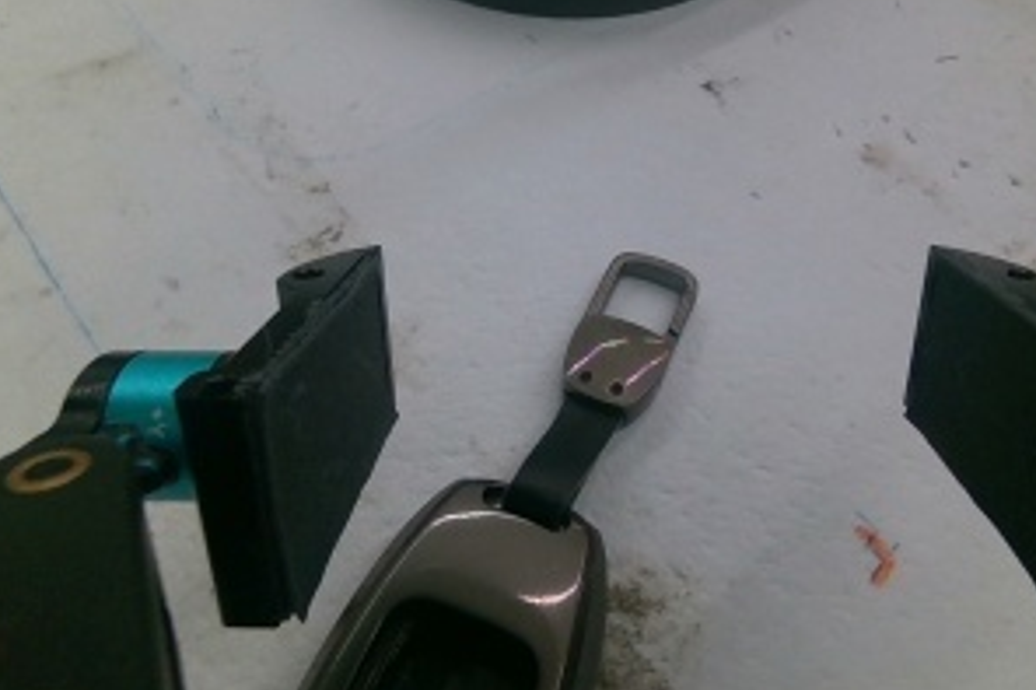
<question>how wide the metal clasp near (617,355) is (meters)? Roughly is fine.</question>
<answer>0.02 meters</answer>
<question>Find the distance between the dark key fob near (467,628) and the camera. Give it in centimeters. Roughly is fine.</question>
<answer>12 centimeters</answer>
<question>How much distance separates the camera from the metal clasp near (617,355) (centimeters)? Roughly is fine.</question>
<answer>16 centimeters</answer>
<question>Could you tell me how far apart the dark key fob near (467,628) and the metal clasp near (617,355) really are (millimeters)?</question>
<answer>61 millimeters</answer>
